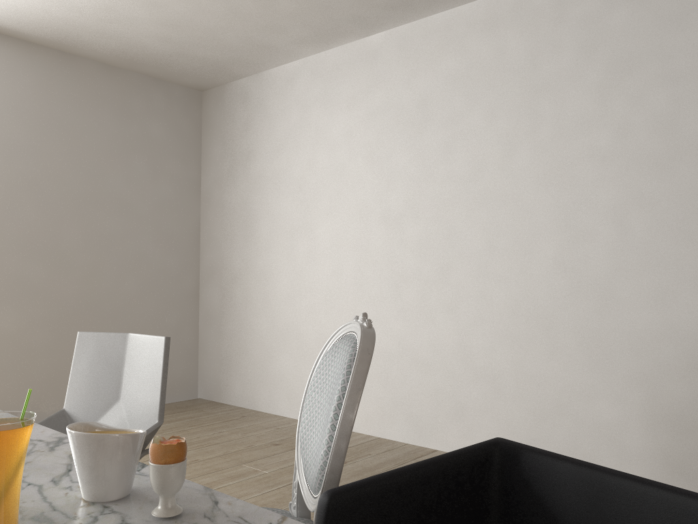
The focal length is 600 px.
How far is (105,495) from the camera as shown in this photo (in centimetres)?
86

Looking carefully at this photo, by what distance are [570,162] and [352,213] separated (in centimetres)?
134

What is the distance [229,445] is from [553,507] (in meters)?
2.52

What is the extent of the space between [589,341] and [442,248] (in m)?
0.90

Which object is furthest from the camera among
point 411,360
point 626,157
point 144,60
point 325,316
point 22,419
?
point 144,60

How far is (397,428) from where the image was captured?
342 cm

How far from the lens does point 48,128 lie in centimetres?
383

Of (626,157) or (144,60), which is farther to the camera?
(144,60)

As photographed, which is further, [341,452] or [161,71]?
[161,71]

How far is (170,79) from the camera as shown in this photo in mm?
4441

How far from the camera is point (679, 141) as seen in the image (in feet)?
8.27

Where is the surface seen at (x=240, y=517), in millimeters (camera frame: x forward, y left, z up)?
(808, 144, -341)

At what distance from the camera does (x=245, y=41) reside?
3733 mm

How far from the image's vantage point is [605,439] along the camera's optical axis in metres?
2.68

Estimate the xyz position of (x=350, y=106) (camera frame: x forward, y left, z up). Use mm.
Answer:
(3719, -6, 958)

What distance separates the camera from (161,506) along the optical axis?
0.81 metres

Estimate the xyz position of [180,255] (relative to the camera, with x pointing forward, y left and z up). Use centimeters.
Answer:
(455, 127, 5)

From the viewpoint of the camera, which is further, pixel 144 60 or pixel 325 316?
pixel 144 60

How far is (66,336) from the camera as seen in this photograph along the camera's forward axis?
389 cm

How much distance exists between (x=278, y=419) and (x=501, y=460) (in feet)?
9.61

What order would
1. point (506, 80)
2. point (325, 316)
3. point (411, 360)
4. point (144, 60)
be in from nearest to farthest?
point (506, 80) < point (411, 360) < point (325, 316) < point (144, 60)

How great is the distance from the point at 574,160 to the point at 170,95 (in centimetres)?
302

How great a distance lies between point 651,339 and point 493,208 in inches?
37.6
